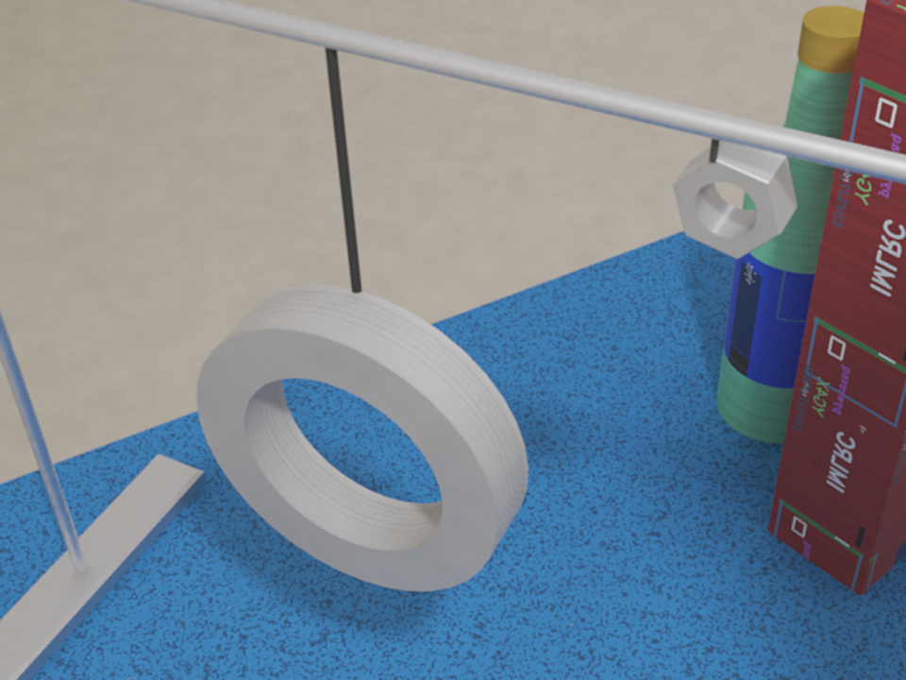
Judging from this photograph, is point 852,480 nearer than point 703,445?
Yes

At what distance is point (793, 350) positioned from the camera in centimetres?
65.2

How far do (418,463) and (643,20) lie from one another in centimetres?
236.6

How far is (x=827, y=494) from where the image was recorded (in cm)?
60.1

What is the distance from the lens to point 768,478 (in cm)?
67.7

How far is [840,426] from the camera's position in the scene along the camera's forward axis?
0.57 meters

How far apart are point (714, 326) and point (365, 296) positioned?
40.4 cm

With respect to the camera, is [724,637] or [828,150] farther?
[724,637]

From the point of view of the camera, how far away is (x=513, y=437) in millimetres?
414

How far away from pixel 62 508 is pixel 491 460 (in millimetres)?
280

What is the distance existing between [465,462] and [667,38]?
255.8cm

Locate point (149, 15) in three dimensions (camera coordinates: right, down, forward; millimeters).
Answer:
(-697, -745, 2987)

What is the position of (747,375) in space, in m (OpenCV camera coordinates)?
(0.153, 0.018, 0.675)

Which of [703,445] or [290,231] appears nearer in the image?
[703,445]

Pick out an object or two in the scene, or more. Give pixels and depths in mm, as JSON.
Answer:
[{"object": "nut", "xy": [725, 218], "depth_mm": 337}]

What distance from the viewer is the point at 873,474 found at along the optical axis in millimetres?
571

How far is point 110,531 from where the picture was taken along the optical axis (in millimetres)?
650

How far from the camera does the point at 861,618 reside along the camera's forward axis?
0.61 metres
